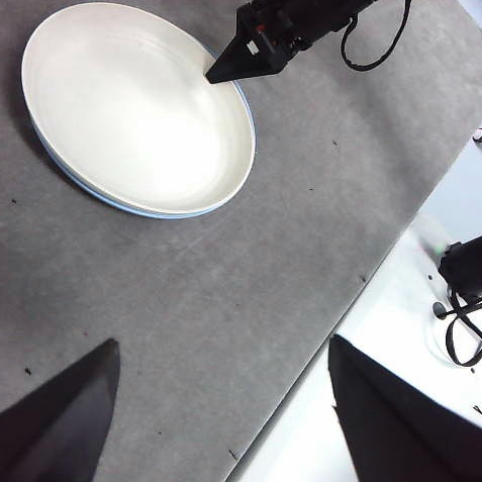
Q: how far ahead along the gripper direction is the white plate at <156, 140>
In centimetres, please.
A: about 31.2 cm
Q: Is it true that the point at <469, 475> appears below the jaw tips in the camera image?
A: yes
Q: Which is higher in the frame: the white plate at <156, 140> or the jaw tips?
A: the white plate at <156, 140>
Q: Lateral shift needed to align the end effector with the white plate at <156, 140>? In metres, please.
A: 0.064 m left
